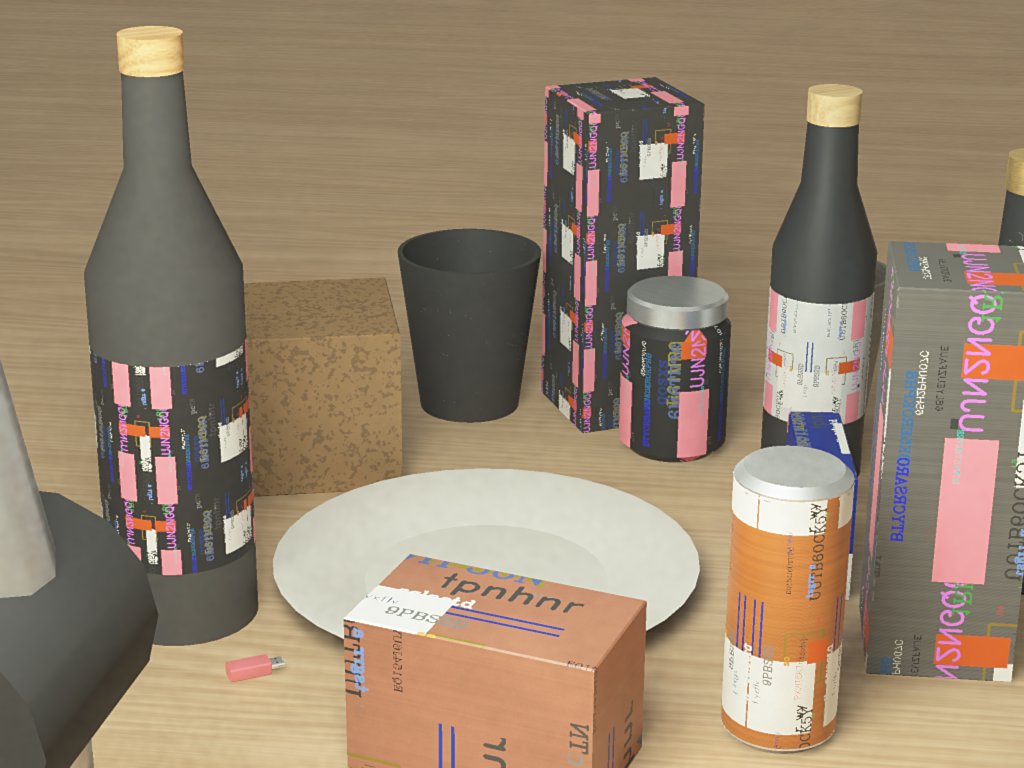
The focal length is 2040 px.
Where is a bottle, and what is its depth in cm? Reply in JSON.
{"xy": [172, 363], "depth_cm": 96.3}
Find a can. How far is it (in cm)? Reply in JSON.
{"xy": [786, 597], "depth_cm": 89.6}
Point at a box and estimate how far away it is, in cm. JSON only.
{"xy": [947, 465], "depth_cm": 95.2}
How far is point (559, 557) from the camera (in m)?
1.103
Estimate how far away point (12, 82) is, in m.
2.099
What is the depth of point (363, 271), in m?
1.553
